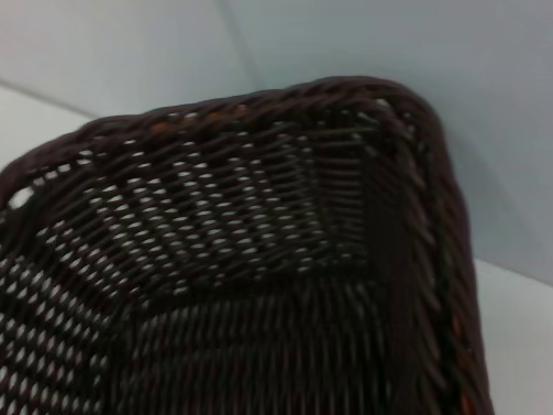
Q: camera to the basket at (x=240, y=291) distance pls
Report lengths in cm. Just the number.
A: 39
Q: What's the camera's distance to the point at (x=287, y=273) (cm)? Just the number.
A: 39
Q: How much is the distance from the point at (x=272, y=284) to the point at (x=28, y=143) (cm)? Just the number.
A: 24
